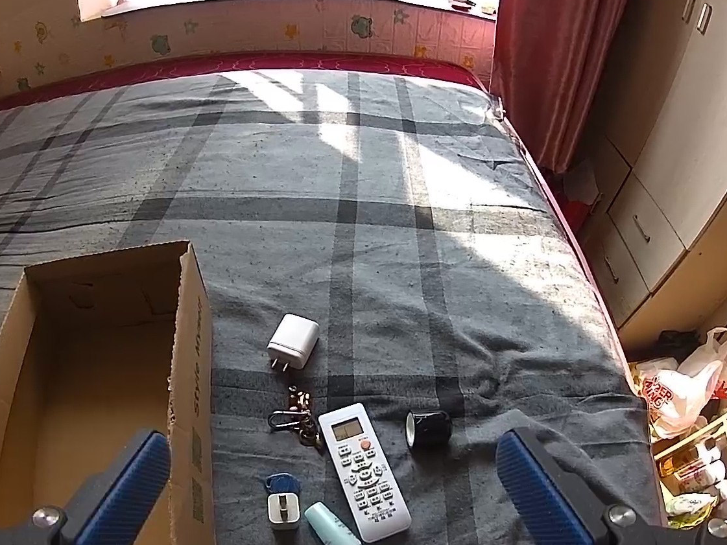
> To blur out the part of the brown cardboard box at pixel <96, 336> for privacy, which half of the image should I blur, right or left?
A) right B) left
B) left
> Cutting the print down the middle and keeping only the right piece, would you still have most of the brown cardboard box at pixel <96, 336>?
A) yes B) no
B) no
